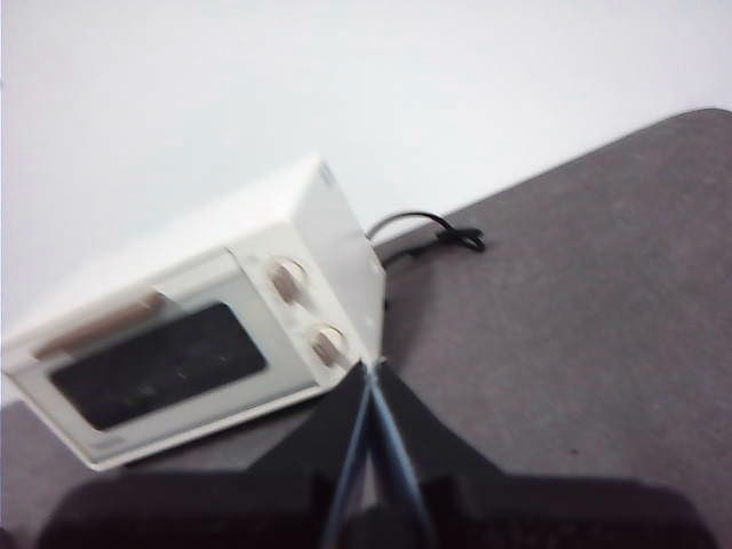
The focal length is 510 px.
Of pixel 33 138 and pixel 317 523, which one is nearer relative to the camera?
pixel 317 523

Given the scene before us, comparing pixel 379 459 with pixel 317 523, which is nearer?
pixel 317 523

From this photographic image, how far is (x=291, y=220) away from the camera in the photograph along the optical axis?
441 mm

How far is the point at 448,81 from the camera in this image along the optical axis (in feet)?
2.50

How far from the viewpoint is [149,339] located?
0.50 m

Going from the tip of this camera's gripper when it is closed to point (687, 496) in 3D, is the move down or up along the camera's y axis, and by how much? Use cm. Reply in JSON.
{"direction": "down", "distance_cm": 10.8}

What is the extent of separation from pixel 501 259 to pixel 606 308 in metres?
0.18

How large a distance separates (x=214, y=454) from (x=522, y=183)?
0.60 metres

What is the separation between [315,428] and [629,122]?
0.84 metres

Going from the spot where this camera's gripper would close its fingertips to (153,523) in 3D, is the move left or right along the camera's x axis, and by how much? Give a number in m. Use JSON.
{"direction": "left", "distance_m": 0.022}

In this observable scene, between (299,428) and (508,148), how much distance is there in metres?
0.78

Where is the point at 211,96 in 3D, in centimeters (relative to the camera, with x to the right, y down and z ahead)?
(-24.1, -26.0, 76.1)

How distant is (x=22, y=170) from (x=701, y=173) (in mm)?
958

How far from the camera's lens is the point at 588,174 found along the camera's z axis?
74.2cm

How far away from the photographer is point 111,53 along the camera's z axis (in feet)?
2.40

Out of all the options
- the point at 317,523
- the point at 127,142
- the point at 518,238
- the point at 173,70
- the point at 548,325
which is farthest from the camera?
the point at 127,142

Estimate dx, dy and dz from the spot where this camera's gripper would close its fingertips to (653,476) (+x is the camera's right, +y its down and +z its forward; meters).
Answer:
(0.176, 0.103, 0.194)

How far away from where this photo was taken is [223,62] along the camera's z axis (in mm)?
740

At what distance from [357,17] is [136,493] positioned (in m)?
0.77

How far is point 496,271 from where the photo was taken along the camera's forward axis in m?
0.63

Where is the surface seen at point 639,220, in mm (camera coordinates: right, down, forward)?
(297, -59, 582)

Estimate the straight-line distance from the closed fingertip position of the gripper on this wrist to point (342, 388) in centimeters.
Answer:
2.4

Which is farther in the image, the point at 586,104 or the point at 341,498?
the point at 586,104

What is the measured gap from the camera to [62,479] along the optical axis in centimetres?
65.9

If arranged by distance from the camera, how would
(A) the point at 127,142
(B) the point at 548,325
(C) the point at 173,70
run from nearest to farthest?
(B) the point at 548,325 → (C) the point at 173,70 → (A) the point at 127,142

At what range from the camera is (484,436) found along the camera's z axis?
0.41m

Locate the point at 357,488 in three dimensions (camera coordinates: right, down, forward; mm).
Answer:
(-4, 43, 103)
